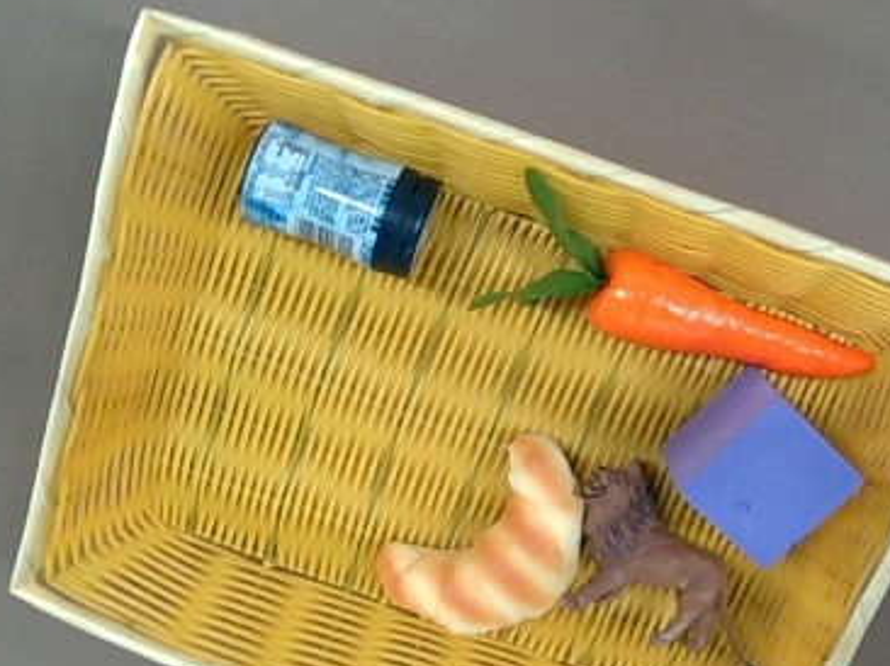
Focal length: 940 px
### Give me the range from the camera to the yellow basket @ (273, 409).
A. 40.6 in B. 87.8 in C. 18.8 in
C.

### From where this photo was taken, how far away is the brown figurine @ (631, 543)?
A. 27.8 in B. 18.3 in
B.

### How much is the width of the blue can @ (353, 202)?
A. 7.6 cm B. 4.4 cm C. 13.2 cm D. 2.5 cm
B.

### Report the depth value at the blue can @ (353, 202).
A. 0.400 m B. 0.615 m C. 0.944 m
A.

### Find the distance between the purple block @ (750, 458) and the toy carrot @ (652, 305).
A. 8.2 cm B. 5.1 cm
A.

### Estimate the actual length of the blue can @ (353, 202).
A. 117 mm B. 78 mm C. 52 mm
B.

